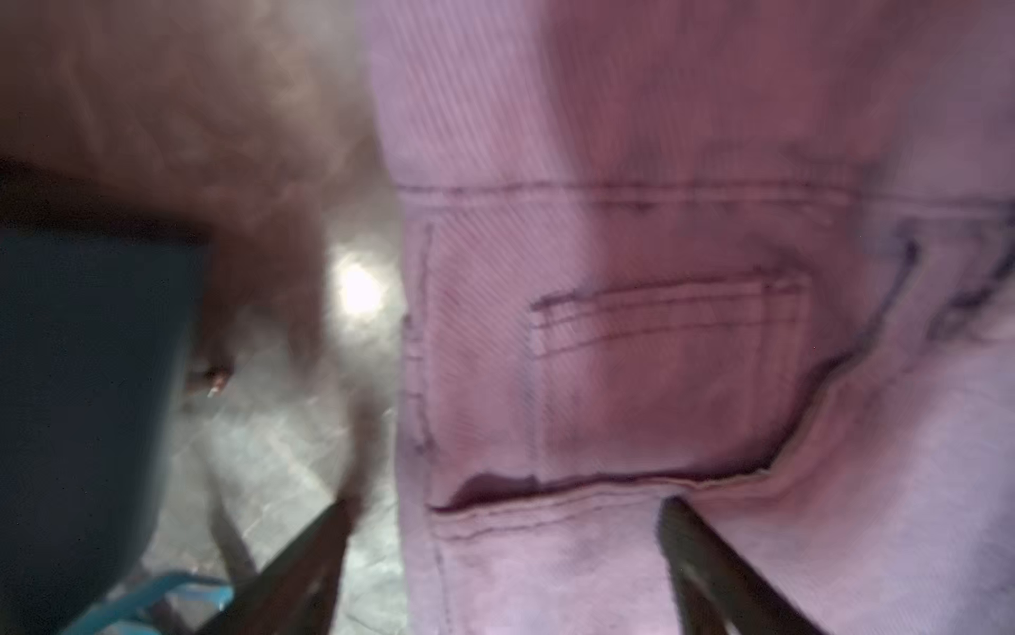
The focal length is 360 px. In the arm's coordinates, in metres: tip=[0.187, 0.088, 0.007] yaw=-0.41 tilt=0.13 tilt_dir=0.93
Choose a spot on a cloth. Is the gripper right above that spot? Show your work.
Cloth: at (706, 190)
Going straight down, the gripper lands at: (500, 521)
Gap right in the image ≈ 0.040 m
Gap up in the image ≈ 0.078 m
Image right, in the arm's axes = (cos(yaw), sin(yaw)) = (cos(-0.41), sin(-0.41)) = (0.917, -0.399)
Image up, in the arm's axes = (-sin(yaw), cos(yaw)) = (0.399, 0.917)
Move = gap right · image right + gap up · image up = 0.040 · (0.917, -0.399) + 0.078 · (0.399, 0.917) = (0.068, 0.056) m
New position = tip + move = (0.187, 0.088) + (0.068, 0.056) = (0.255, 0.144) m
Distance to move = √(0.068² + 0.056²) = 0.088 m
Lined up (within 0.02 m)? 0.088 ≥ 0.02, so no
